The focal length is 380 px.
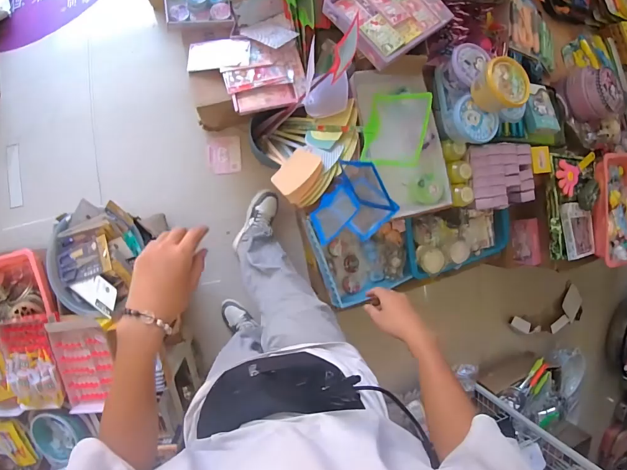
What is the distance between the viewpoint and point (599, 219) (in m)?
1.208

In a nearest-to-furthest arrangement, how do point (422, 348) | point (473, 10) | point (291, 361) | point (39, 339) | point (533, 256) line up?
point (291, 361) → point (422, 348) → point (39, 339) → point (473, 10) → point (533, 256)

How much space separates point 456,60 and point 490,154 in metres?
0.315

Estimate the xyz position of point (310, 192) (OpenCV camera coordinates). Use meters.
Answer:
(-0.009, -0.117, 1.044)

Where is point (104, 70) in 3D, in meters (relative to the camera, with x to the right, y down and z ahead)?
(-0.824, -0.653, 1.255)

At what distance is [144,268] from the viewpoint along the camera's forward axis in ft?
1.438

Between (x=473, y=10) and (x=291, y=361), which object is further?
(x=473, y=10)

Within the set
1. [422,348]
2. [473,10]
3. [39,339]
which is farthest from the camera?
[473,10]

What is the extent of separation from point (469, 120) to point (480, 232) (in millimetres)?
557

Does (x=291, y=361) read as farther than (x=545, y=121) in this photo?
No

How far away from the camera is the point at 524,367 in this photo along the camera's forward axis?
1715mm

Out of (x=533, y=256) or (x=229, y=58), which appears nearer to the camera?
(x=229, y=58)

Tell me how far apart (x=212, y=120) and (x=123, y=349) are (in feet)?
3.728

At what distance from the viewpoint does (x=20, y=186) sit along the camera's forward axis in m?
1.235

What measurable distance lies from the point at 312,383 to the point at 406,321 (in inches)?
8.62

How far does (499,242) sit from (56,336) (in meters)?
1.559

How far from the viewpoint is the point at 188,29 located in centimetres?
105.7

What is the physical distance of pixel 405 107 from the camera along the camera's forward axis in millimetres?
1054

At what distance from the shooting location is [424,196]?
1087mm

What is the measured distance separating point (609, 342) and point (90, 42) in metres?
3.315

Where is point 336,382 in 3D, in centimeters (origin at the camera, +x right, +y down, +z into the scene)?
(3.5, 21.1, 51.8)

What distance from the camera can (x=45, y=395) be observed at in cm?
80.3

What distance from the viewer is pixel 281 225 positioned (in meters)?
1.433
